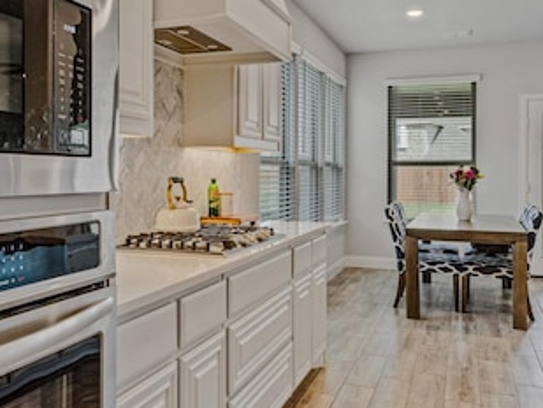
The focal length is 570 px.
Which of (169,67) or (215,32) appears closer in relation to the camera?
(215,32)

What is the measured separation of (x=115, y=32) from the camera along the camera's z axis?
1.24 metres

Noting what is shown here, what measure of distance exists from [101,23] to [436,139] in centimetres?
648

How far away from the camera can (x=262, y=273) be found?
243cm

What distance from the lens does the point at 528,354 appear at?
13.2 feet

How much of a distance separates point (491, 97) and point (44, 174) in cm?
676

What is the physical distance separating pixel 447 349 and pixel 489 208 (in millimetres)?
3436

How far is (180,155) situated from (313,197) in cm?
313

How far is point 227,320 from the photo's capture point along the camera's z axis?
2068 mm

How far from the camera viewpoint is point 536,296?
5937mm

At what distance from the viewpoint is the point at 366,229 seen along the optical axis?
290 inches

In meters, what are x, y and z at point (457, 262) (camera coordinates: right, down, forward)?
(1.56, 0.49, 4.99)

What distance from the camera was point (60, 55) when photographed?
3.50ft

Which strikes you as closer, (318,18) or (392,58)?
(318,18)

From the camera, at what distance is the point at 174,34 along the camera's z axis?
2.45 metres

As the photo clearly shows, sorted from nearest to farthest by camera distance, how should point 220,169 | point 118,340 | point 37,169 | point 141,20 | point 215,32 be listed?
point 37,169, point 118,340, point 141,20, point 215,32, point 220,169

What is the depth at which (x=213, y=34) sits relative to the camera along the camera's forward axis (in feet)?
7.90

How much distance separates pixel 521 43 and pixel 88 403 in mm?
6911

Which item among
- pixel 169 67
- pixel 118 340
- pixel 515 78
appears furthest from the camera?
pixel 515 78

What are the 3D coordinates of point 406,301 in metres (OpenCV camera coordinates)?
(1.11, 0.80, 4.88)

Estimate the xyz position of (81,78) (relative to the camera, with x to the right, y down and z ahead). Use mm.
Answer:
(-384, -254, 1124)

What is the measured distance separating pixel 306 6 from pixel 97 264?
4550mm

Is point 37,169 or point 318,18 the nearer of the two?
point 37,169
